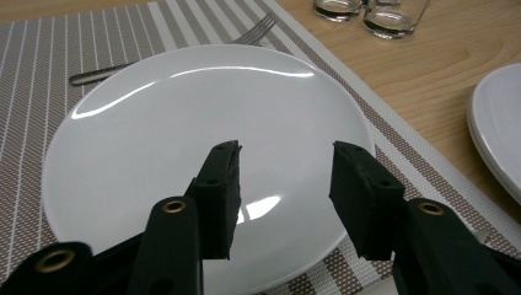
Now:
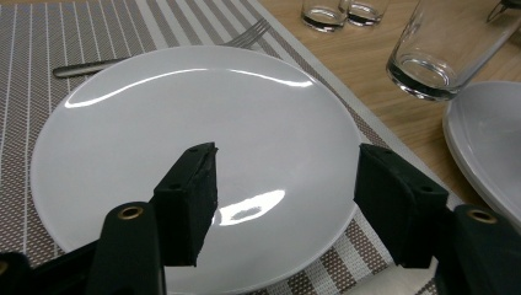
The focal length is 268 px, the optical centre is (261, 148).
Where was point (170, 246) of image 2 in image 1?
on the gripper
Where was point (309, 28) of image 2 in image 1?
[321, 19]
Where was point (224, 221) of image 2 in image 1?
hidden
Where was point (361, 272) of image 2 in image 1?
[369, 277]
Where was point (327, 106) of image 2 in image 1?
[336, 100]
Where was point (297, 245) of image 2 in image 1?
[298, 248]
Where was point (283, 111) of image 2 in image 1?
[290, 107]
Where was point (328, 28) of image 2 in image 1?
[342, 17]
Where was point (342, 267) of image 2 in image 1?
[347, 271]
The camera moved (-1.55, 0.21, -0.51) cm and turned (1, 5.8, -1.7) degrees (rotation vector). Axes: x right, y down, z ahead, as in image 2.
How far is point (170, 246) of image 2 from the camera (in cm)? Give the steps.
Same point in image 1: it moves with the camera, so can't triangulate
Depth ≈ 7.0 cm
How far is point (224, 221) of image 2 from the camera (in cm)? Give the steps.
Same point in image 1: hidden, so can't triangulate
Depth ≈ 14.9 cm
